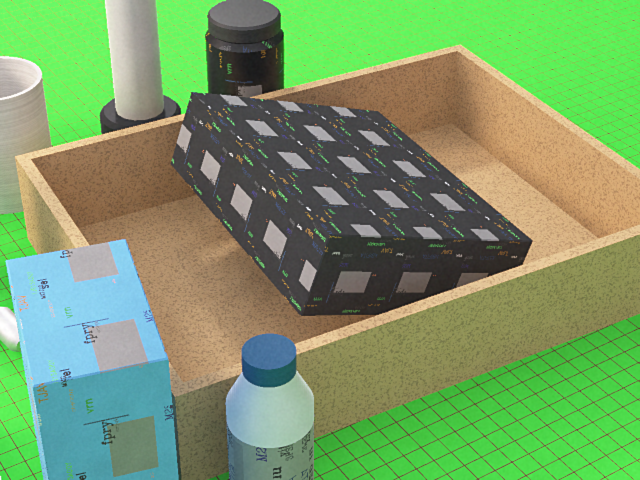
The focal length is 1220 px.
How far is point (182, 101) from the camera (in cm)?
113.9
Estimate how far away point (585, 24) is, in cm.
128.2
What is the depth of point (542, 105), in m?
0.983
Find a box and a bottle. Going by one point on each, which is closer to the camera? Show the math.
Box: pixel (339, 204), depth ≈ 80.2 cm
Bottle: pixel (270, 414), depth ≈ 66.3 cm
Depths: 66.3 < 80.2
Closer to the camera: bottle
